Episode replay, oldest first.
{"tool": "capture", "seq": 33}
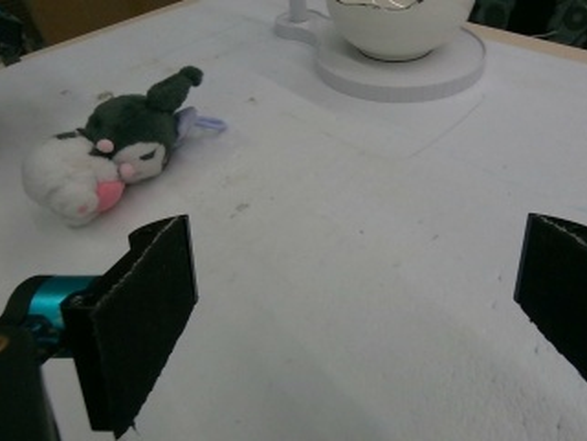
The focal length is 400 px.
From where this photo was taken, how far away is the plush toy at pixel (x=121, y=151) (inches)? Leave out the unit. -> 10.4
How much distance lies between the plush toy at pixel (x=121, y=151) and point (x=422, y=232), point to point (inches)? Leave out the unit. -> 7.8
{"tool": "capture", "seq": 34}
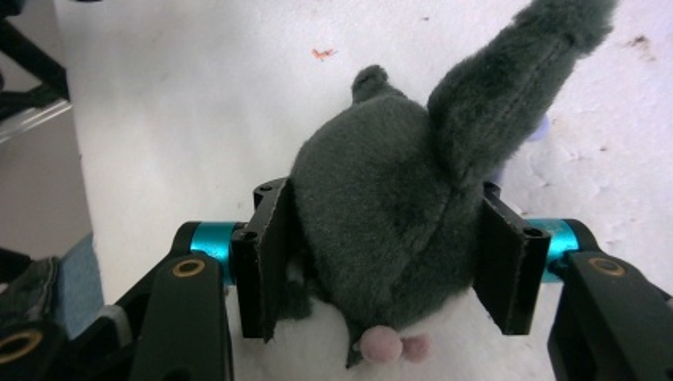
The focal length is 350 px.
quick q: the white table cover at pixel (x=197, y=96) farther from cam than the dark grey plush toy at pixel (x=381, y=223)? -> yes
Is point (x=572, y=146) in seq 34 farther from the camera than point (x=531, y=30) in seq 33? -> no
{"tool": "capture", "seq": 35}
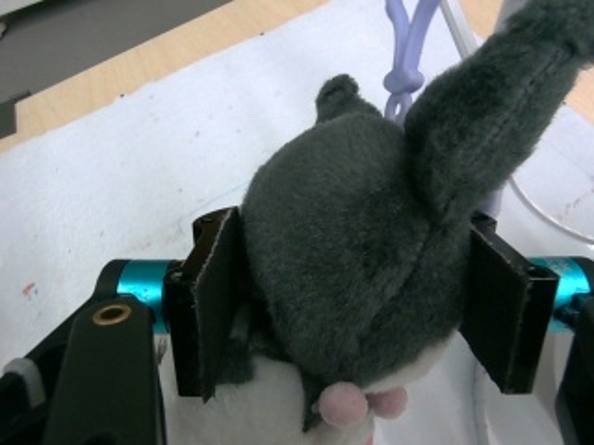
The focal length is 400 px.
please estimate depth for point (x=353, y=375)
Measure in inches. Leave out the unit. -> 3.2
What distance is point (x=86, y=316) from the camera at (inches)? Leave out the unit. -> 2.6
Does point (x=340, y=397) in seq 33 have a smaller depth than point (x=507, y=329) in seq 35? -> no
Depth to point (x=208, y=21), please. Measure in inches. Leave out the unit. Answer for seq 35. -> 15.2
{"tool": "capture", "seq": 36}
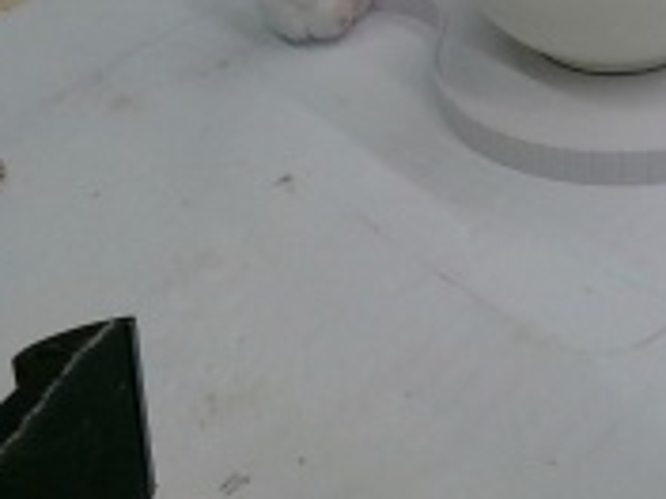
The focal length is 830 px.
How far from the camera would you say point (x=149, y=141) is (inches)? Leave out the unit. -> 15.5
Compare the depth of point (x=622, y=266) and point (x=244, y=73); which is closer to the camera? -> point (x=622, y=266)
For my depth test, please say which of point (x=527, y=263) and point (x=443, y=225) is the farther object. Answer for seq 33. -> point (x=443, y=225)
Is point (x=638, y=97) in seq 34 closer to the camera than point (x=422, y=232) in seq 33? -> yes
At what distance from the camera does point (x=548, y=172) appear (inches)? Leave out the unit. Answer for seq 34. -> 5.2
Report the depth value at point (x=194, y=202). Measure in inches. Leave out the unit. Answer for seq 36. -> 13.8
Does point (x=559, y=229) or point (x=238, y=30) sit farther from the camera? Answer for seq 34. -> point (x=238, y=30)
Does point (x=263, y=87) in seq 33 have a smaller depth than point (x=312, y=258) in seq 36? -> no
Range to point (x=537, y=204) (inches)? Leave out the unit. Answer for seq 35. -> 8.9
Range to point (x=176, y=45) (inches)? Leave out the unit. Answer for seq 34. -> 8.1
